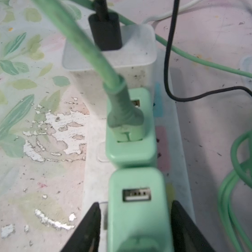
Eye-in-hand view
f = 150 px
The remaining forward travel before the fingers are even with the white adapter at column 111, row 54 is 3.0 cm.
To grasp the white adapter at column 111, row 54, the jaws have to slide left.
Straight-line range from the fingertips to the mint-green USB plug at column 138, row 212: 3.4 cm.
To line the gripper up with the white adapter at column 111, row 54 in its own frame, it must move 8.0 cm up.
